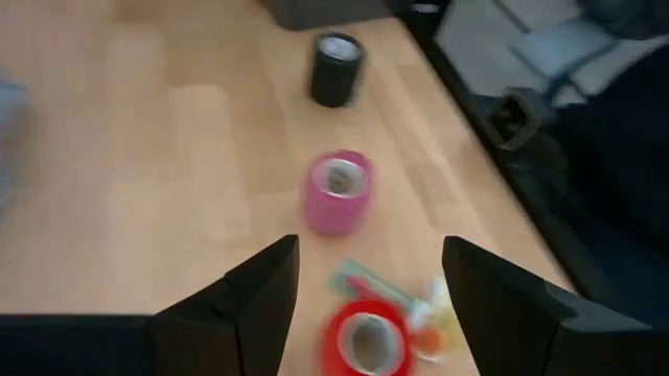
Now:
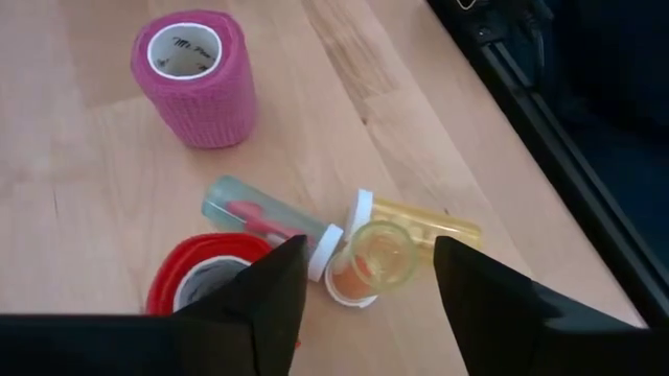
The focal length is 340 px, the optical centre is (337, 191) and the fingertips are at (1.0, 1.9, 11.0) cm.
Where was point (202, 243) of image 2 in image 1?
[351, 305]
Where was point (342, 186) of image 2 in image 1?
[416, 270]
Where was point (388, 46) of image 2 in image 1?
[448, 169]
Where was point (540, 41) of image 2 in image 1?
[564, 181]
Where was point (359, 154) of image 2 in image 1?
[428, 247]
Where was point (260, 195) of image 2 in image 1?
[368, 273]
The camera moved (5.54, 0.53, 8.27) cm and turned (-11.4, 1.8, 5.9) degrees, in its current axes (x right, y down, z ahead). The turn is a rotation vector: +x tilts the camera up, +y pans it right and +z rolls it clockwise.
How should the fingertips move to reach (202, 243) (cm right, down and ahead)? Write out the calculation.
Same point in image 1: (351, 305)
Lens distortion: small
Corrected for the turn = (351, 305) rotated by (11.4, -1.8, -5.9) degrees = (348, 232)
Parallax in x = 348 - 202 = 146 px
Pixels from centre = 348 - 337 = 11 px
Depth = (focal length * move right - pixels from centre * move ahead) / parallax = (340 * 5.54 - 11 * 8.27) / 146 = (1883.6 - 90.97) / 146 = 1792.63 / 146 = 12.3 cm
Right of the camera = (x - centre x) * depth / focal length = (202 - 337) * 12.3 / 340 = -4.9 cm
Down from the camera = (y - centre y) * depth / focal length = (243 - 191) * 12.3 / 340 = 1.9 cm
From the fingertips = (right, down, depth) - fingertips = (-4.9, 1.9, 12.3) - (1.0, 1.9, 11.0) = (-5.9, 0.0, 1.3) cm
Between the fingers? no
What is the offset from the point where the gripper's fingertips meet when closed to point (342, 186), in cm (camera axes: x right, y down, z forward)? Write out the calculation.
Same point in image 1: (416, 270)
Lens distortion: small
Corrected for the turn = (416, 270) rotated by (11.4, -1.8, -5.9) degrees = (407, 193)
Parallax in x = 407 - 342 = 65 px
Pixels from centre = 407 - 337 = 70 px
Depth = (focal length * move right - pixels from centre * move ahead) / parallax = (340 * 5.54 - 70 * 8.27) / 65 = (1883.6 - 578.9) / 65 = 1304.7 / 65 = 20.1 cm
Right of the camera = (x - centre x) * depth / focal length = (342 - 337) * 20.1 / 340 = 0.3 cm
Down from the camera = (y - centre y) * depth / focal length = (186 - 191) * 20.1 / 340 = -0.3 cm
From the fingertips = (right, down, depth) - fingertips = (0.3, -0.3, 20.1) - (1.0, 1.9, 11.0) = (-0.7, -2.2, 9.1) cm
Between the fingers? no
